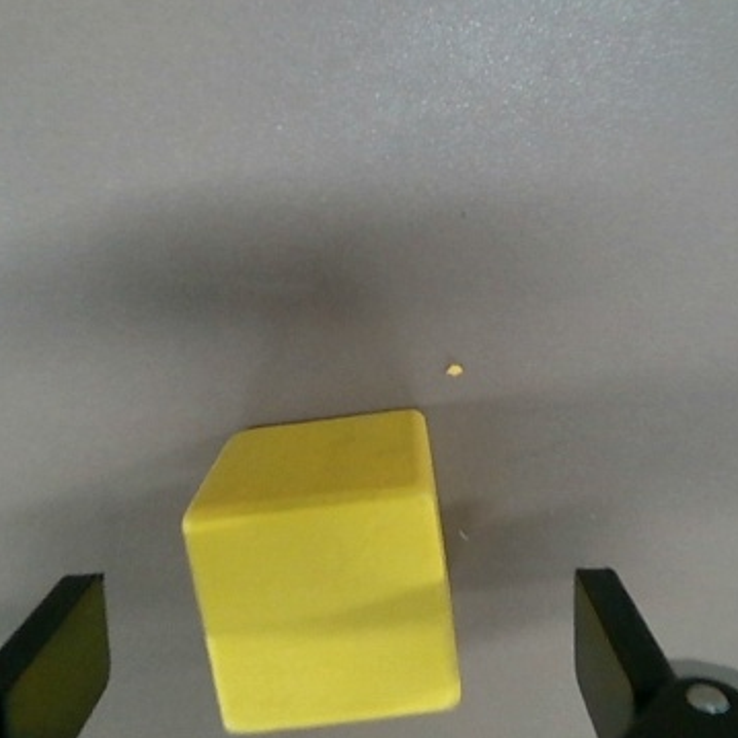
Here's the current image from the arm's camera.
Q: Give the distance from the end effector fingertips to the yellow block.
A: 1.3 centimeters, roughly.
